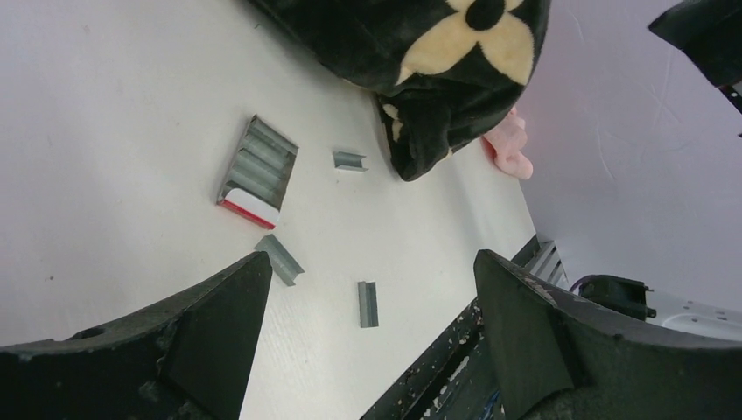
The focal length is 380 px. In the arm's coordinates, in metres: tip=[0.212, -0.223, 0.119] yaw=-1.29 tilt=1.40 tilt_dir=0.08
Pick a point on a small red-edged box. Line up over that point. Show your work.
Small red-edged box: pixel (258, 174)
Going straight down, the gripper lands at: (226, 299)
Offset right in the picture ≈ 0.004 m
Offset up in the picture ≈ 0.082 m
Picture right, in the arm's axes = (cos(yaw), sin(yaw)) = (cos(-1.29), sin(-1.29)) = (0.277, -0.961)
Picture up, in the arm's axes = (-sin(yaw), cos(yaw)) = (0.961, 0.277)
Move = offset right * picture right + offset up * picture up = 0.004 * (0.277, -0.961) + 0.082 * (0.961, 0.277) = (0.080, 0.019) m
Goal = tip + move = (0.212, -0.223) + (0.080, 0.019) = (0.292, -0.204) m
Distance to move = sqrt(0.080^2 + 0.019^2) = 0.082 m
Already lined up (within 0.02 m)? 0.082 >= 0.02, so no
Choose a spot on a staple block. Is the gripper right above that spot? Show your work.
Staple block: pixel (367, 288)
Going straight down, the gripper lands at: (226, 299)
Offset right in the picture ≈ 0.118 m
Offset up in the picture ≈ 0.026 m
Picture right, in the arm's axes = (cos(yaw), sin(yaw)) = (cos(-1.29), sin(-1.29)) = (0.277, -0.961)
Picture up, in the arm's axes = (-sin(yaw), cos(yaw)) = (0.961, 0.277)
Move = offset right * picture right + offset up * picture up = 0.118 * (0.277, -0.961) + 0.026 * (0.961, 0.277) = (0.058, -0.106) m
Goal = tip + move = (0.212, -0.223) + (0.058, -0.106) = (0.270, -0.329) m
Distance to move = sqrt(0.058^2 + (-0.106)^2) = 0.121 m
Lined up (within 0.02 m)? 0.121 >= 0.02, so no
